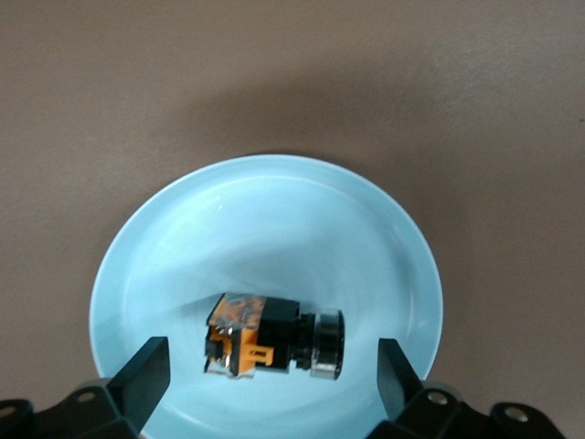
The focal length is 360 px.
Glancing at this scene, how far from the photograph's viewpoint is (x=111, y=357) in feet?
0.60

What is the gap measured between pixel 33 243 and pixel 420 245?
202 mm

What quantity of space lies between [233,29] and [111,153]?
0.09 metres

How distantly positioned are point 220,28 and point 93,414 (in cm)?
16.3

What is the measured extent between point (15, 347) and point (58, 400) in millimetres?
39

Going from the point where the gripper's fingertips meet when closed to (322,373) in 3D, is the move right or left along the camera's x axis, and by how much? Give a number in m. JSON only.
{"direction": "right", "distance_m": 0.023}

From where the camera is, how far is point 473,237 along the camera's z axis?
0.20 metres

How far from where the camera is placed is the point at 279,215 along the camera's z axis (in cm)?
18.3

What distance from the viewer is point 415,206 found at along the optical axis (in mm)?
198

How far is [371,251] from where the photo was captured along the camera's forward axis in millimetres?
191

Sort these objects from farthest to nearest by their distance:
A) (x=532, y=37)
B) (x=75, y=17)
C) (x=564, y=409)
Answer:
(x=564, y=409), (x=532, y=37), (x=75, y=17)

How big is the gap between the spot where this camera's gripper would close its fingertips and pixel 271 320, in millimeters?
17

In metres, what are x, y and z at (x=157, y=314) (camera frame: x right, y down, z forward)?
(-0.074, 0.049, 0.189)

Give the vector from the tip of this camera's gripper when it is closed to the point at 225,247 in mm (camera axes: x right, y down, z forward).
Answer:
(-26, -50, 21)

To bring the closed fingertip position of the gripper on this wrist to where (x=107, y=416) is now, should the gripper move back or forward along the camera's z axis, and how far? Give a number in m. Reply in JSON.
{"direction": "back", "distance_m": 0.073}

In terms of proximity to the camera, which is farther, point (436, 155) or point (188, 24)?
point (436, 155)

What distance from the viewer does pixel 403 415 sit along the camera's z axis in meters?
0.09

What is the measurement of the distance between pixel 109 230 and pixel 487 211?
8.23 inches

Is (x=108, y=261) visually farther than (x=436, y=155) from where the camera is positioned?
No

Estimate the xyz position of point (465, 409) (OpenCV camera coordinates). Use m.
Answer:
(0.050, 0.054, 0.102)

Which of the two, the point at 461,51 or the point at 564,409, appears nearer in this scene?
the point at 461,51

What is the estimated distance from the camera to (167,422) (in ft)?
0.65

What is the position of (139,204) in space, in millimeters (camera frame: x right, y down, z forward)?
(-81, -10, 183)

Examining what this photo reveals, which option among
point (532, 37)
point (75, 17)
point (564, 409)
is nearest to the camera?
point (75, 17)

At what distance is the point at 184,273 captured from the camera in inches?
7.32

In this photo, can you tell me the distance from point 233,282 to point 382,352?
87 mm

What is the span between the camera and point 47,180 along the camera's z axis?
176 mm
